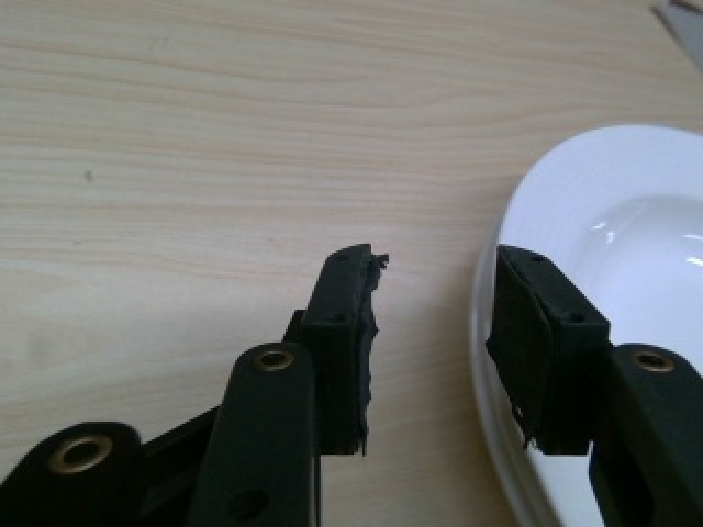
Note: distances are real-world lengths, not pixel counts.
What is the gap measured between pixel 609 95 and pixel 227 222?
0.27 meters

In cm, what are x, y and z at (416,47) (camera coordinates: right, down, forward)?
(3.9, -12.8, 27.9)

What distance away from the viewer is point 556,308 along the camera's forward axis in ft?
0.25

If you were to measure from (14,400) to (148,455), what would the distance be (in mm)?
107

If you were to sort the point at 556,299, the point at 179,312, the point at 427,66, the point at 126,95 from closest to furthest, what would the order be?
the point at 556,299
the point at 179,312
the point at 126,95
the point at 427,66

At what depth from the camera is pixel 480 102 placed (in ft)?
0.87

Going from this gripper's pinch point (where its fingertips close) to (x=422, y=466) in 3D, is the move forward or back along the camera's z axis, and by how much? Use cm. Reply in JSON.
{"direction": "forward", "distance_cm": 4.5}

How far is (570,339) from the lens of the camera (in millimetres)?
71

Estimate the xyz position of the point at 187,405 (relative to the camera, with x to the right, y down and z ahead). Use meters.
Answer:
(-0.050, 0.044, 0.153)

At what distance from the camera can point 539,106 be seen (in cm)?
27.7

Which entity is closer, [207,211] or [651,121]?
[207,211]

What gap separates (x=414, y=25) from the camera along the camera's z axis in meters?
0.29

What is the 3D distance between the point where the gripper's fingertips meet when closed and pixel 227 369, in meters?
0.08

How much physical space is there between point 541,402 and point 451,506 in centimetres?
9.5

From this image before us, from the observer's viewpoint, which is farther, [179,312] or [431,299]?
[431,299]

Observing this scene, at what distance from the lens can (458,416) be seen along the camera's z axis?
0.17 m

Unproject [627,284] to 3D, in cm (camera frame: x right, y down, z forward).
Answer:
(12.3, 0.9, 20.1)

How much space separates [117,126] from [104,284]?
0.239 feet

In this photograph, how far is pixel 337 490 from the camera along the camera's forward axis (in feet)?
0.49

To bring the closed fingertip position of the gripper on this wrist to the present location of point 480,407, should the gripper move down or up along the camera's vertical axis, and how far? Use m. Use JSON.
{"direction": "down", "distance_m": 0.032}

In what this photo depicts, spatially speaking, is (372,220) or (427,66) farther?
(427,66)

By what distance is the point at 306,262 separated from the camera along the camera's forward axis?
0.19 meters

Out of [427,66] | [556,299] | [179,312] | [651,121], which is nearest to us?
[556,299]

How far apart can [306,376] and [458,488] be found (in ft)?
0.37

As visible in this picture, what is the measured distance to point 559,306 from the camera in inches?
2.97

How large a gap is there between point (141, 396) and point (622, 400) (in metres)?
0.14

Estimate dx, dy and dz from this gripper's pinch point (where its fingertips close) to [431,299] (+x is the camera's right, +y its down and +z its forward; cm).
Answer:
(1.3, 0.7, 7.9)
